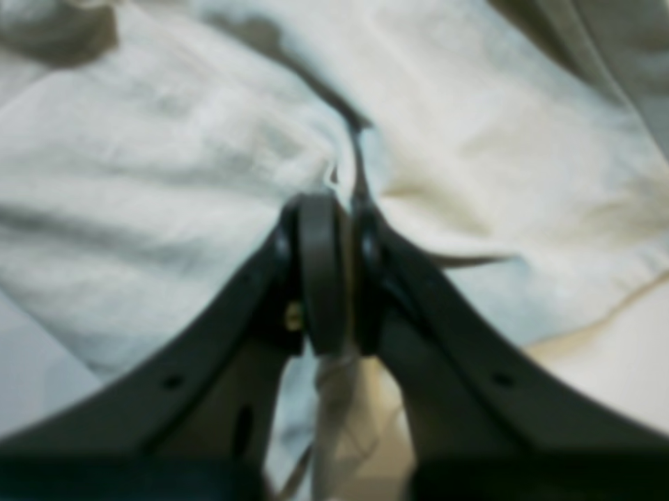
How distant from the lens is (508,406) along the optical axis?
51mm

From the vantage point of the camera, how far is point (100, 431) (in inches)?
1.90

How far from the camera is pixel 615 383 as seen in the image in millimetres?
117

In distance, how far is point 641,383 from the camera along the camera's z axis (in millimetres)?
116

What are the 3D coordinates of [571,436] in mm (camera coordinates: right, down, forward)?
(29, 23, 45)

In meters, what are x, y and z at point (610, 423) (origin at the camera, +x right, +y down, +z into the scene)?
(0.035, 0.022, 0.047)

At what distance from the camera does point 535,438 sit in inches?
1.78

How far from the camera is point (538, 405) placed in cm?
5.1

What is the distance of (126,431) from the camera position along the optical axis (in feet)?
0.159

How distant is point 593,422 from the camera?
4.8cm

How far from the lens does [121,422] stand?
0.050 m
